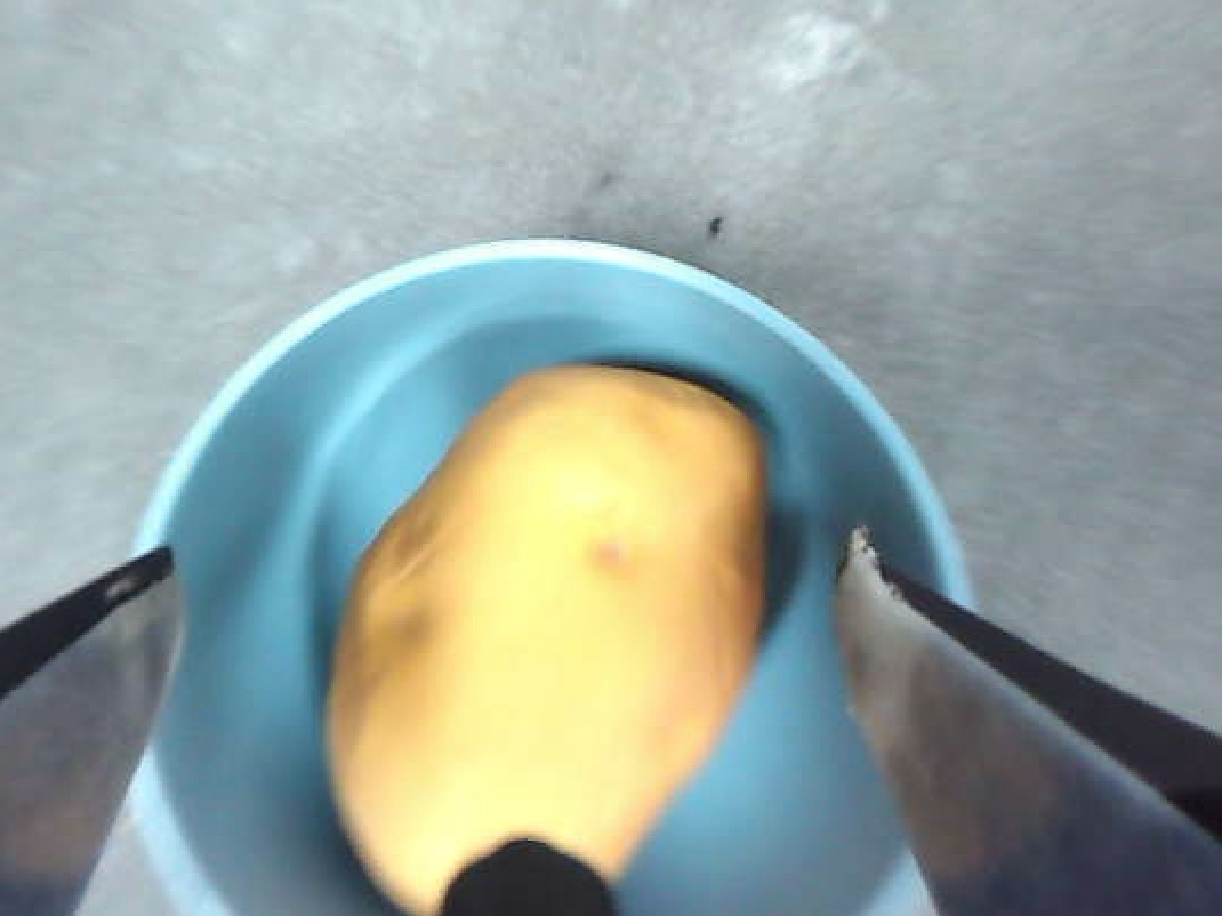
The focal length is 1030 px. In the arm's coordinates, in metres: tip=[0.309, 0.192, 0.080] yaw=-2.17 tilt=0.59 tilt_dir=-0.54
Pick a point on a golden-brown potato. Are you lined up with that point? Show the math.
Golden-brown potato: at (563, 606)
Going straight down, the gripper lands at: (511, 577)
Gap right in the picture ≈ 0.008 m
Gap up in the picture ≈ -0.004 m
Picture right, in the arm's axes = (cos(yaw), sin(yaw)) = (cos(-2.17), sin(-2.17)) = (-0.564, -0.826)
Picture up, in the arm's axes = (-sin(yaw), cos(yaw)) = (0.826, -0.564)
Move = gap right × picture right + gap up × picture up = 0.008 × (-0.564, -0.826) + (-0.004) × (0.826, -0.564) = (-0.008, -0.004) m
Goal = tip + move = (0.309, 0.192) + (-0.008, -0.004) = (0.301, 0.188) m
Distance to move = √((-0.008)² + (-0.004)²) = 0.009 m
Lined up (within 0.02 m)? 0.009 < 0.02, so yes
